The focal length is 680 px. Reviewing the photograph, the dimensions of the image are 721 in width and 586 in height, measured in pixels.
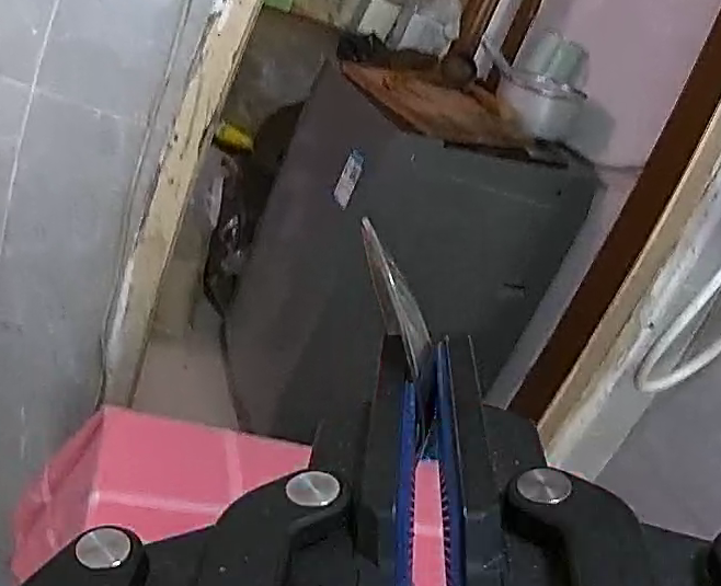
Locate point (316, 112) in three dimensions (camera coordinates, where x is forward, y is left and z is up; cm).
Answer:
(147.1, 10.2, 40.0)

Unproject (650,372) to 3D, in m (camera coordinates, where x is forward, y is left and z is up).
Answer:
(0.983, -0.446, -0.136)

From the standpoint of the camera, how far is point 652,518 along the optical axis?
1.016 meters

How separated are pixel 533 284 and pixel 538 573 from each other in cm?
136.2

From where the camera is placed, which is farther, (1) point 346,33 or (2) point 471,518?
(1) point 346,33

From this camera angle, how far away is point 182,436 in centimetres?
50.5

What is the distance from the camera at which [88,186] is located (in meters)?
0.695

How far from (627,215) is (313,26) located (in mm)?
1199

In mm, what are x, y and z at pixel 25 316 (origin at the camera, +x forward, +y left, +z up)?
(760, 411, -41)

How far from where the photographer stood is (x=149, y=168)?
2.306 feet

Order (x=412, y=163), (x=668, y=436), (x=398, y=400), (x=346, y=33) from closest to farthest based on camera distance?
1. (x=398, y=400)
2. (x=668, y=436)
3. (x=412, y=163)
4. (x=346, y=33)

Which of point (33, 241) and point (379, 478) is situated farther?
point (33, 241)

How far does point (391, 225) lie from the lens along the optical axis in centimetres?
122.8

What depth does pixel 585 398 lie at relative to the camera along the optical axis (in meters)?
1.064

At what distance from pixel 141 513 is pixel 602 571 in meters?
0.414

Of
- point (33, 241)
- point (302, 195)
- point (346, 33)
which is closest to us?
point (33, 241)

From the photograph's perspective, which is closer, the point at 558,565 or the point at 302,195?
the point at 558,565

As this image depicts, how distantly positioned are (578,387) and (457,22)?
1.250 m

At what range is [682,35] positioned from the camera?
3.889 feet

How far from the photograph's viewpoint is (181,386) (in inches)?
66.59

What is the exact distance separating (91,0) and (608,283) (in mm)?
856

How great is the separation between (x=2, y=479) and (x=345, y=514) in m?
1.006

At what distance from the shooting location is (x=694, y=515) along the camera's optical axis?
3.065ft
